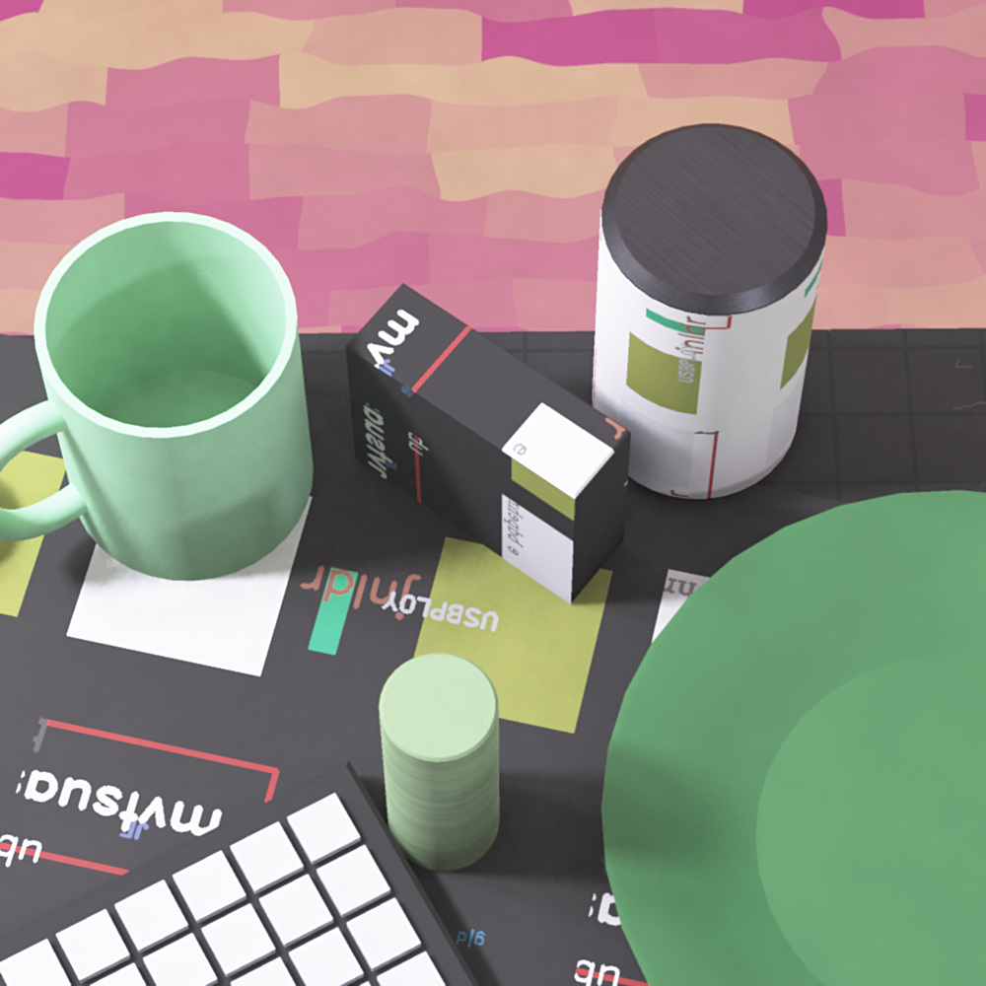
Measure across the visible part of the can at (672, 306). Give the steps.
Real span ≈ 6.4 cm
Edges: (597, 294), (811, 328)
Apparent span = √((811 − 597)² + (328 − 294)²) = 217 px
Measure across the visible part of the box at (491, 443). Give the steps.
Real span ≈ 10.9 cm
Edges: (346, 345), (623, 533)
Apparent span = √((623 − 346)² + (533 − 345)²) = 335 px
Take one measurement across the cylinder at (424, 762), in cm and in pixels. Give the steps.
Real span ≈ 3.3 cm
Edges: (384, 762), (498, 762)
Apparent span = 498 − 384 = 114 px
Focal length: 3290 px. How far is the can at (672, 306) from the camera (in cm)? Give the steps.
Depth = focal length × real span / apparent span = 3290 × 6.4 / 217 = 97.0 cm
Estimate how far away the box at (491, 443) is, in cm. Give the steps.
Depth = focal length × real span / apparent span = 3290 × 10.9 / 335 = 107.0 cm
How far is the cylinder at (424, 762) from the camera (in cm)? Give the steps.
Depth = focal length × real span / apparent span = 3290 × 3.3 / 114 = 95.2 cm
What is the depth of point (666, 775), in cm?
98.7
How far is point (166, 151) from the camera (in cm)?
191.5
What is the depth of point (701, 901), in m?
0.97
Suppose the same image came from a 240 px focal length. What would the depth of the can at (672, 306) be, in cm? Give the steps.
Depth = focal length × real span / apparent span = 240 × 6.4 / 217 = 7.1 cm
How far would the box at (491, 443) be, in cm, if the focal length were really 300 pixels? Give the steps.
Depth = focal length × real span / apparent span = 300 × 10.9 / 335 = 9.8 cm
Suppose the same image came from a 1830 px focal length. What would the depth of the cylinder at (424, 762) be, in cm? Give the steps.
Depth = focal length × real span / apparent span = 1830 × 3.3 / 114 = 53.0 cm
